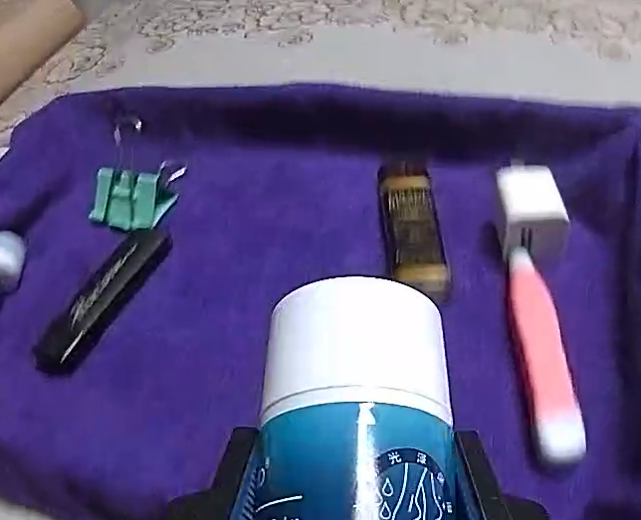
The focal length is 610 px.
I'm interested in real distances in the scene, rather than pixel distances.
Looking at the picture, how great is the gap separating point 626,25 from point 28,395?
1.461 ft

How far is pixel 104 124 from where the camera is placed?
339mm

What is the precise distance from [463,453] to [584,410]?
11.7 cm

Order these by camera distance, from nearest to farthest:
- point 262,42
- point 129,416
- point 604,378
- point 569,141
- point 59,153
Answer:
point 604,378
point 129,416
point 569,141
point 59,153
point 262,42

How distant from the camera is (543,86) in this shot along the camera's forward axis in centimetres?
34.2

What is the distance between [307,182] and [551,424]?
0.550 ft

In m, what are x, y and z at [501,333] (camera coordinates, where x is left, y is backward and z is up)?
(-0.067, -0.220, -0.027)

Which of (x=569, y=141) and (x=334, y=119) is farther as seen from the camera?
(x=334, y=119)

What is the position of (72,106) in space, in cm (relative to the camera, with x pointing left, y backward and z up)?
(15.0, -34.0, 9.3)

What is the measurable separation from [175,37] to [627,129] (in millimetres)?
361

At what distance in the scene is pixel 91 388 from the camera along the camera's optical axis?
231 mm

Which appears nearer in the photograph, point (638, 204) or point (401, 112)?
point (638, 204)

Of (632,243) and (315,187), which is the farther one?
(315,187)

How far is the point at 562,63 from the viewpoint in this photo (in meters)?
0.358

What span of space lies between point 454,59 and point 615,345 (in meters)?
0.236

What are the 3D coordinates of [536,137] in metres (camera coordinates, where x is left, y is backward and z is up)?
(-0.099, -0.267, 0.057)

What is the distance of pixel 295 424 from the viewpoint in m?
0.096

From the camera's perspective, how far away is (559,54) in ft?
1.202

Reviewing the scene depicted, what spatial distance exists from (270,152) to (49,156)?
0.427ft

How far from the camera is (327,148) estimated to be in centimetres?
30.8

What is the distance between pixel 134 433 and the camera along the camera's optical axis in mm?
214

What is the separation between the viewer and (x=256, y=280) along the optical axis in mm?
257

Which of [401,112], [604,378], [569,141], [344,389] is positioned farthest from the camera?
[401,112]
